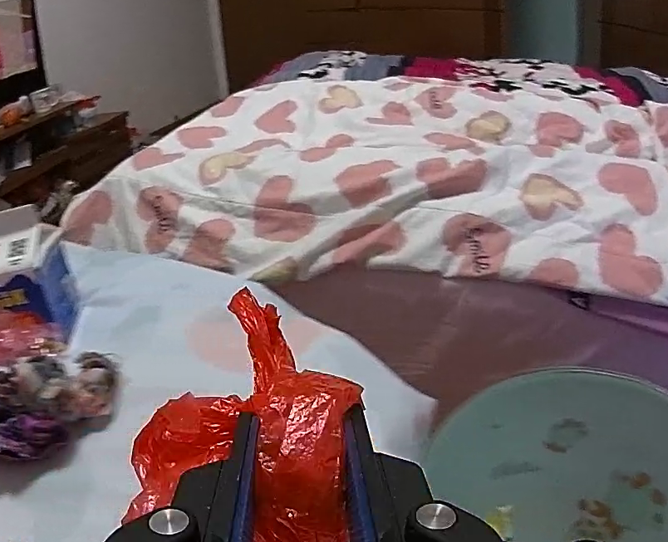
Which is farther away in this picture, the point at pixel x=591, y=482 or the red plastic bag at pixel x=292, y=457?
The point at pixel x=591, y=482.
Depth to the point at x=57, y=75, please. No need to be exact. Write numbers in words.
Ninety-five inches.
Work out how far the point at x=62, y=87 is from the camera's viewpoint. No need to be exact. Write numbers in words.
Ninety-seven inches.
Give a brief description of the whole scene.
A gripper holds a crumpled red plastic bag above a pale surface in a bedroom. A round greenish object with bits of residue is at the lower right, and a blue and white box with some colourful items is at the left. Behind them is a bed with a heart-patterned cover, and a cluttered wooden shelf stands in the background.
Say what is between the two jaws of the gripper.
A red plastic bag is between the gripper's jaws.
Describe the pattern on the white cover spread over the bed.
Pink and yellowish hearts
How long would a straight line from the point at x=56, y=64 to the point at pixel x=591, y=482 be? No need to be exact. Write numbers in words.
One hundred eighteen inches.
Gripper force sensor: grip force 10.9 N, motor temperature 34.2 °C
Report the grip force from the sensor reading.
10.9 N
